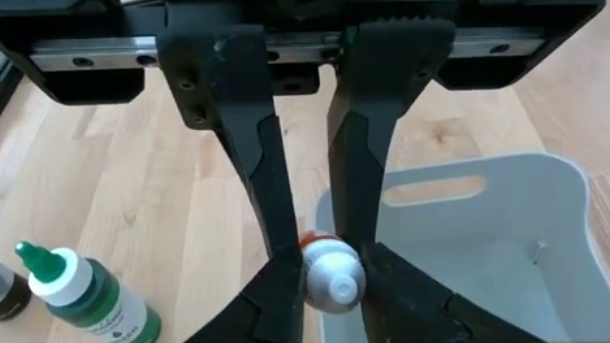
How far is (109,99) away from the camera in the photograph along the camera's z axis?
16.4 cm

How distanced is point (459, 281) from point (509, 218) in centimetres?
4.9

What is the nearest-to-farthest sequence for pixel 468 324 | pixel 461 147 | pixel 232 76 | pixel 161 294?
pixel 468 324 < pixel 232 76 < pixel 161 294 < pixel 461 147

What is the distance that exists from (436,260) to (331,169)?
6.57 inches

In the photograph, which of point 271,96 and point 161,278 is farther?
point 161,278

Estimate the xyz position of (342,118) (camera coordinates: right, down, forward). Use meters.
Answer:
(0.011, -0.016, 0.130)

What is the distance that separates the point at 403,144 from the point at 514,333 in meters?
0.292

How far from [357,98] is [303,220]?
0.646 ft

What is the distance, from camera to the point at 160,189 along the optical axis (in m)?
0.355

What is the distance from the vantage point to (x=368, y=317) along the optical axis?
92mm

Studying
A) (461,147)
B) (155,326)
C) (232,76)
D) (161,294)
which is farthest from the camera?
(461,147)

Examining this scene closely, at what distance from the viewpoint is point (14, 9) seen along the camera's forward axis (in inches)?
4.37

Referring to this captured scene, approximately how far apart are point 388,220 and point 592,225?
0.138m

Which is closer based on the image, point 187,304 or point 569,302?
point 569,302

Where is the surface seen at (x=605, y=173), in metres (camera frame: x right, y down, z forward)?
(0.210, 0.002, 0.301)

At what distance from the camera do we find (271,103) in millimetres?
123

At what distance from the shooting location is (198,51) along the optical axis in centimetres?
11.6

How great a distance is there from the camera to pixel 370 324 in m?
0.091

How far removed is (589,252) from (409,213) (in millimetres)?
91

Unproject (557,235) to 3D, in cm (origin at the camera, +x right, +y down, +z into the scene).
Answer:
(14.3, 3.7, 24.3)

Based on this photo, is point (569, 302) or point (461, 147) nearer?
point (569, 302)

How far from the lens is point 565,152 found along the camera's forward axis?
0.317 m

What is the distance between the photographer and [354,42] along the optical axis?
122mm
